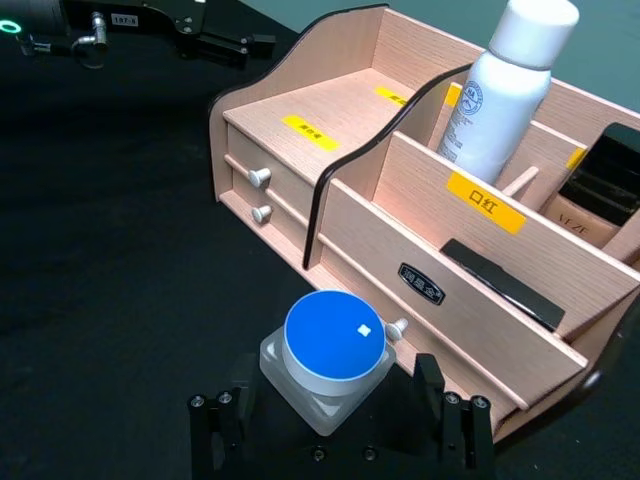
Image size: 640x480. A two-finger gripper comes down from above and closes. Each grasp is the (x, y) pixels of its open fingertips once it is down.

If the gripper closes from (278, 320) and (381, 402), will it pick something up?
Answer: Yes

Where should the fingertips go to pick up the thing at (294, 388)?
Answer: [[283, 314], [382, 409]]

